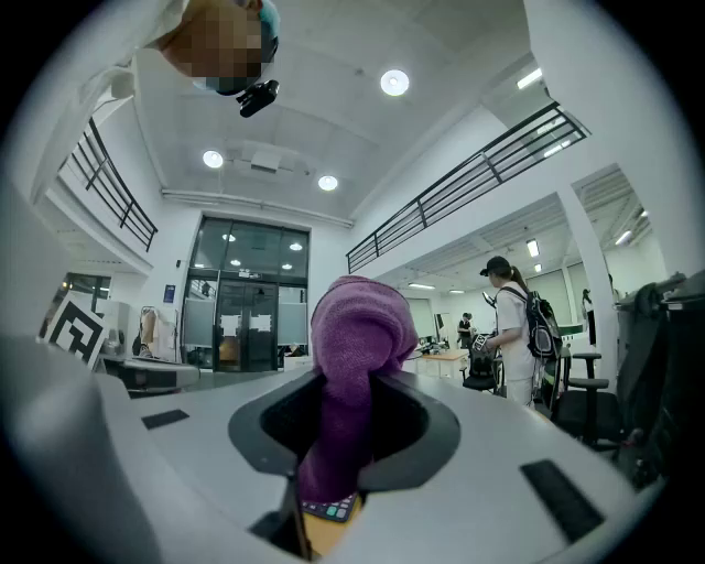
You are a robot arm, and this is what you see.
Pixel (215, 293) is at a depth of 3.79 m.
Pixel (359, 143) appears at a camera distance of 3.56 m.
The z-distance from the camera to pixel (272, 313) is 4.38 m.
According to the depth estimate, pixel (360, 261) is 4.97 m from the camera.
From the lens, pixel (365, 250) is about 4.83 m away.
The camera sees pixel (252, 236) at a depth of 4.63 m.
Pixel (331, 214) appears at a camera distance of 5.55 m.
